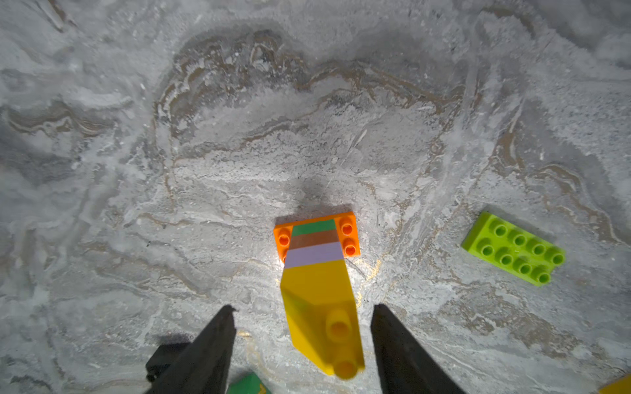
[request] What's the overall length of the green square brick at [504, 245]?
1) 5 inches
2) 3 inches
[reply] 2
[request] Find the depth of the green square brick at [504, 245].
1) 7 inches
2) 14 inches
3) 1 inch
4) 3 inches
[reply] 1
